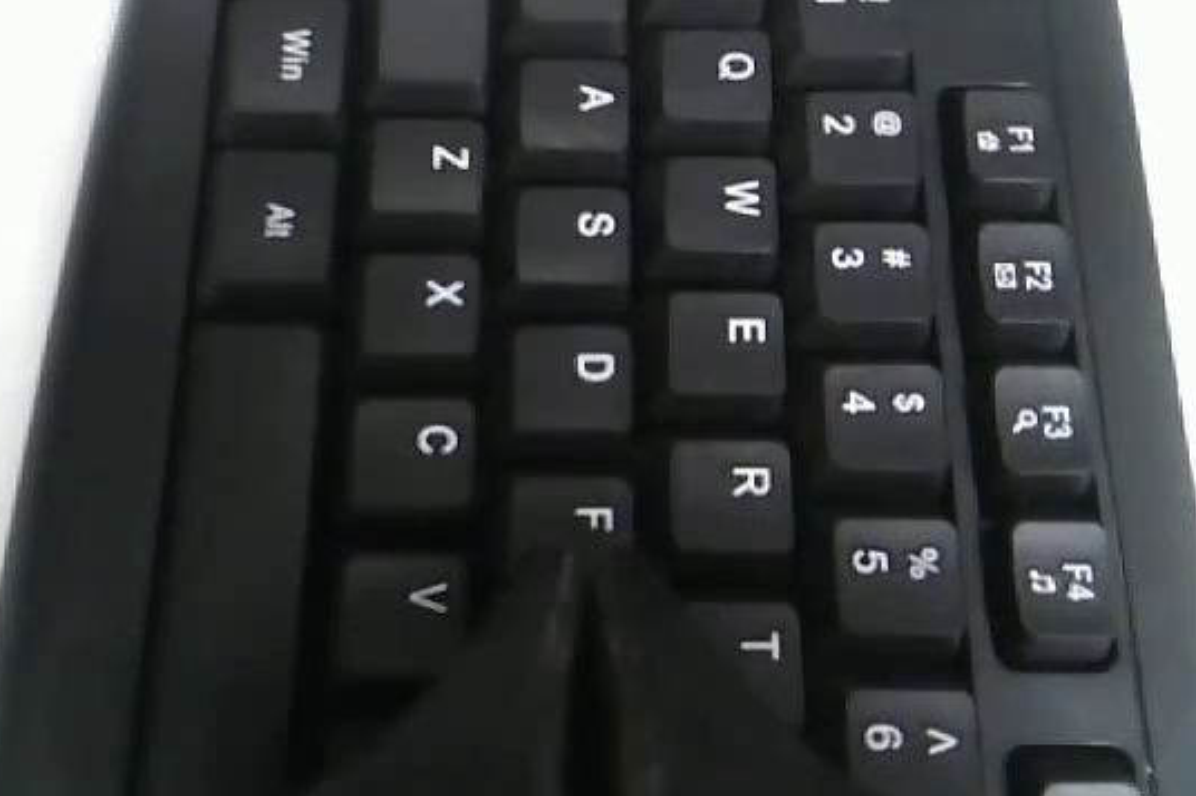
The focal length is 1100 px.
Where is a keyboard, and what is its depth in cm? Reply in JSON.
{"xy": [695, 228], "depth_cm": 13.9}
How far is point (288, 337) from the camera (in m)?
0.135
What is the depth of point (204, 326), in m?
0.137
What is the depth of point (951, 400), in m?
0.136
